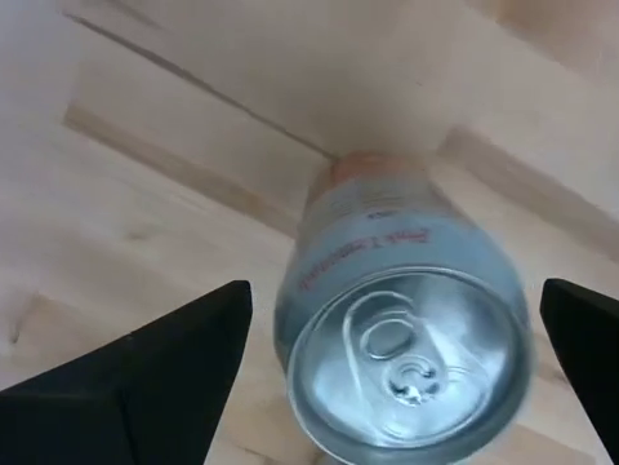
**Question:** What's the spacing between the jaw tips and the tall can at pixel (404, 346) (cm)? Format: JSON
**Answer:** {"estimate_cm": 1.7}

